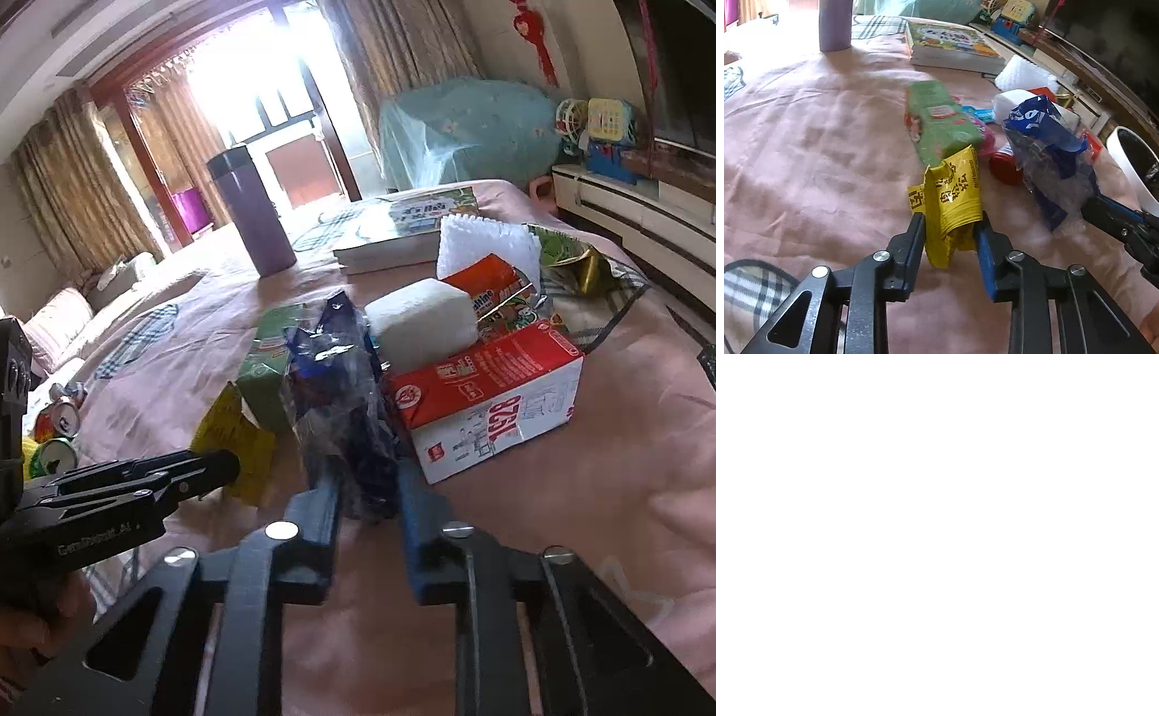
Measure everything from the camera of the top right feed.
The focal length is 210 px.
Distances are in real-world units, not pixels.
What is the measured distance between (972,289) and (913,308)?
0.132ft

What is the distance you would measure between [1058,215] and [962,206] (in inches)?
3.40

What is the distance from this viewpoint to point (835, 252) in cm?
11.9

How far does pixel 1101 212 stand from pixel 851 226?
0.572 ft

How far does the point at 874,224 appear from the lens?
136mm

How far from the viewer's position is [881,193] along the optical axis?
0.499ft

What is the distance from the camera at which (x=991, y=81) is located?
29.5cm

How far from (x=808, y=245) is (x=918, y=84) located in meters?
0.157

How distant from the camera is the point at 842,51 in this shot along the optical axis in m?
0.277

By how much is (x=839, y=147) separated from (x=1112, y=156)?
15.11 inches

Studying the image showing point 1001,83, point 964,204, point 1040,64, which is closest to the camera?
point 964,204

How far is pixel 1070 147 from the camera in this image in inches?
4.46

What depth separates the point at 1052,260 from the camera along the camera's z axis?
5.67 inches

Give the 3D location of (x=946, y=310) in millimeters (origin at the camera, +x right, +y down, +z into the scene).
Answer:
(2, 84, 112)

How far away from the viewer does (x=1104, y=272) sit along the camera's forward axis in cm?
13.9

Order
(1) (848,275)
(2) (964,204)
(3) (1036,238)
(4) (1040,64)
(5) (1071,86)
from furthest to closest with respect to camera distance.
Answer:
(4) (1040,64)
(5) (1071,86)
(3) (1036,238)
(2) (964,204)
(1) (848,275)

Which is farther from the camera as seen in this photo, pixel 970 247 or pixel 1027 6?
pixel 1027 6

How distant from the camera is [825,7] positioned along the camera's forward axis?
207 mm

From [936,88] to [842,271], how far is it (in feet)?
0.517

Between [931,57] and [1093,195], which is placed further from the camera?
[931,57]

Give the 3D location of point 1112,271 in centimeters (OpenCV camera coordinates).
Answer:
(16.9, 9.9, 14.0)

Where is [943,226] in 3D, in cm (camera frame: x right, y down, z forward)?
(0.1, 2.7, 11.2)

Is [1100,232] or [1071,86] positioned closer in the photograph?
[1100,232]
